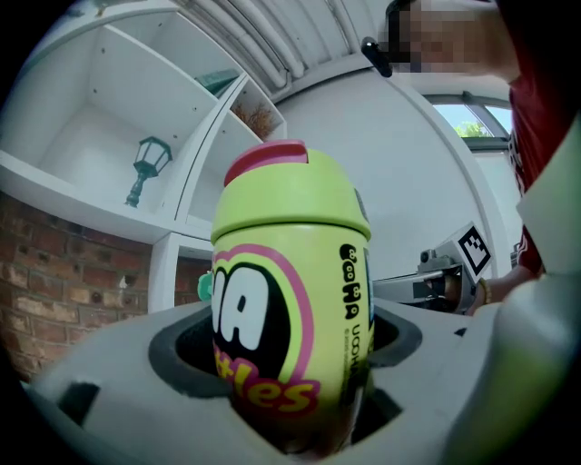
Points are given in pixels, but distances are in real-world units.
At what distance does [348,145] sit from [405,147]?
0.295 metres

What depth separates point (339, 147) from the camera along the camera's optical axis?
659 millimetres

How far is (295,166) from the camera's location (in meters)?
0.078

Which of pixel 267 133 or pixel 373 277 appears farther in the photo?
pixel 267 133

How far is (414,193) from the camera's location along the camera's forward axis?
44.3cm

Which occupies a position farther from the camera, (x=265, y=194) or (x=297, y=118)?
(x=297, y=118)

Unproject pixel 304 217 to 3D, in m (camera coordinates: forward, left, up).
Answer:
(0.068, -0.007, 0.007)

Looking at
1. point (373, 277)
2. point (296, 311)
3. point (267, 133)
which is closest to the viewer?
point (296, 311)

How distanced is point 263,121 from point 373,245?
653 mm

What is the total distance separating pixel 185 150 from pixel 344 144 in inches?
28.97

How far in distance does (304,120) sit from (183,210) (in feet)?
3.517

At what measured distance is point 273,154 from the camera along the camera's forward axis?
0.287ft

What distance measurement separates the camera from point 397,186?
1.586ft

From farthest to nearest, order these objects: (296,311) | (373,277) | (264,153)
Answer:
(373,277)
(264,153)
(296,311)

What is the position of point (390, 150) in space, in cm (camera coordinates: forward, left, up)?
(52.6, -49.1, 39.7)

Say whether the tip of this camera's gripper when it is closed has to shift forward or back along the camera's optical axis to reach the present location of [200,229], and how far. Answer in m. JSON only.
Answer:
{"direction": "forward", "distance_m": 0.087}

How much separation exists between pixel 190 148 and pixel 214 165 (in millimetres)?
295

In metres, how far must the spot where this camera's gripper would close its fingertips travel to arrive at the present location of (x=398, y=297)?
0.125

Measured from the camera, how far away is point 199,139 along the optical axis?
0.203m

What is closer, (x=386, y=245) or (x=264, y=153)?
(x=264, y=153)

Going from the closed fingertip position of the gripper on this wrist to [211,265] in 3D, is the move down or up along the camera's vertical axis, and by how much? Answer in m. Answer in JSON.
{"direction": "down", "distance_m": 0.087}

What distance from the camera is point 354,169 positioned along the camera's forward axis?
59.1 cm

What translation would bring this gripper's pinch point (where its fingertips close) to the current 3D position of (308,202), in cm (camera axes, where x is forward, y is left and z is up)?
(-4.0, -0.1, 6.8)

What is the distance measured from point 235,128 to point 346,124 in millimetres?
708

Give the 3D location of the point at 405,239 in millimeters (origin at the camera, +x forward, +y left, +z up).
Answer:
(429, -432, -31)

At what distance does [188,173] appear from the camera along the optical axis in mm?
185

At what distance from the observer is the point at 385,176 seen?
51.6 cm
